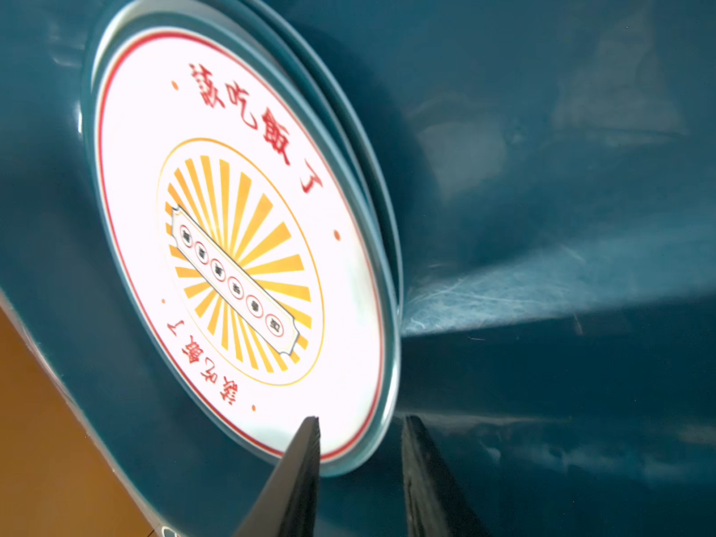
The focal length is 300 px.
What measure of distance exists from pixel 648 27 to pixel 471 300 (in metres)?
0.080

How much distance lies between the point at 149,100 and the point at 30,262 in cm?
12.1

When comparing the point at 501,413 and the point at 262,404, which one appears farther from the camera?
the point at 262,404

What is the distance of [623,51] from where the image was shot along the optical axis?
0.226ft

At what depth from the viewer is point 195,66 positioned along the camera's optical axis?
100 mm

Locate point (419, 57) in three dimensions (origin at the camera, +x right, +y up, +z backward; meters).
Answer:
(0.019, 0.059, -0.089)

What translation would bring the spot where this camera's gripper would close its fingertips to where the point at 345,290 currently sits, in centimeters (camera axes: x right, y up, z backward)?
(-0.4, 4.1, -0.6)

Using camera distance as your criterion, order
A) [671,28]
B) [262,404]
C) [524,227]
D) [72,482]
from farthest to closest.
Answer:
[72,482] → [262,404] → [524,227] → [671,28]

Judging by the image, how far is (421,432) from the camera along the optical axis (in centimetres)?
8.5

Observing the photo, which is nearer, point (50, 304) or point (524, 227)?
point (524, 227)

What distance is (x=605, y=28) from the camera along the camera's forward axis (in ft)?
0.225

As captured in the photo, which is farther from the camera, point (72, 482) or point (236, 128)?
point (72, 482)

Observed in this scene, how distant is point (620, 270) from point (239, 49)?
124mm

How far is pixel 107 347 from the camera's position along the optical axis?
0.188 meters

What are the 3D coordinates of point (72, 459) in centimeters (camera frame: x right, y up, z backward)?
(-55.4, -34.7, -59.9)

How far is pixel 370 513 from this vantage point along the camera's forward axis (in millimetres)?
142

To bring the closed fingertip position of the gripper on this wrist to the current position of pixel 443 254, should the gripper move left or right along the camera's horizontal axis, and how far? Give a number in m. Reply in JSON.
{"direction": "right", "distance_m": 0.031}

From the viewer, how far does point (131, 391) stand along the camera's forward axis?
7.57 inches

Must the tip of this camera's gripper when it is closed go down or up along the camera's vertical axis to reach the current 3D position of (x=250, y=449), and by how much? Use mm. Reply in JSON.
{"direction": "down", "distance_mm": 46}

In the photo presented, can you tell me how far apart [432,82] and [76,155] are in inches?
8.12

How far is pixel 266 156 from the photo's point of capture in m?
0.102

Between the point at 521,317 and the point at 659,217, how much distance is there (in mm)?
45

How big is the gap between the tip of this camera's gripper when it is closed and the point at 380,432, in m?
0.020

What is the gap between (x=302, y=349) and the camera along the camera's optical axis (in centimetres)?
13.1

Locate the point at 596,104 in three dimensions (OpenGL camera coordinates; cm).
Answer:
(6.0, 3.9, -7.5)

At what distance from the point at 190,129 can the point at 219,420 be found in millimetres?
148

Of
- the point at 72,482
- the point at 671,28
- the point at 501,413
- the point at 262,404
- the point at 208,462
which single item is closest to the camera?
the point at 671,28
